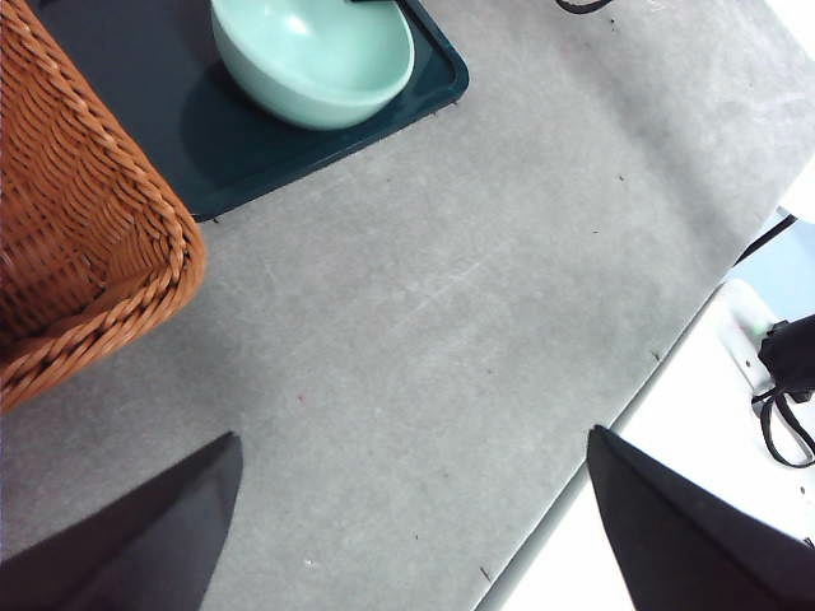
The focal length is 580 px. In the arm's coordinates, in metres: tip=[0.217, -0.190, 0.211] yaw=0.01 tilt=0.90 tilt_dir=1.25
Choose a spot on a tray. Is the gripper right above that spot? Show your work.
Tray: at (129, 77)
Going straight down, the gripper lands at: (267, 537)
Error right in the image ~ -0.109 m
Error up in the image ~ 0.237 m
Image right, in the arm's axes = (cos(yaw), sin(yaw)) = (cos(0.01), sin(0.01)) = (1.000, 0.010)
Image up, in the arm's axes = (-sin(yaw), cos(yaw)) = (-0.010, 1.000)
Move = error right * image right + error up * image up = -0.109 * (1.000, 0.010) + 0.237 * (-0.010, 1.000) = (-0.111, 0.236) m
New position = tip + move = (0.217, -0.190) + (-0.111, 0.236) = (0.106, 0.046) m
Distance to move = sqrt((-0.111)**2 + 0.236**2) = 0.261 m
Lined up (within 0.02 m)? 0.261 >= 0.02, so no
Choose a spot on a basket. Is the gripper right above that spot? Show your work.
Basket: at (77, 243)
Going straight down, the gripper lands at: (267, 537)
Error right in the image ~ -0.109 m
Error up in the image ~ 0.126 m
Image right, in the arm's axes = (cos(yaw), sin(yaw)) = (cos(0.01), sin(0.01)) = (1.000, 0.010)
Image up, in the arm's axes = (-sin(yaw), cos(yaw)) = (-0.010, 1.000)
Move = error right * image right + error up * image up = -0.109 * (1.000, 0.010) + 0.126 * (-0.010, 1.000) = (-0.110, 0.125) m
New position = tip + move = (0.217, -0.190) + (-0.110, 0.125) = (0.107, -0.065) m
Distance to move = sqrt((-0.110)**2 + 0.125**2) = 0.167 m
Lined up (within 0.02 m)? 0.167 >= 0.02, so no
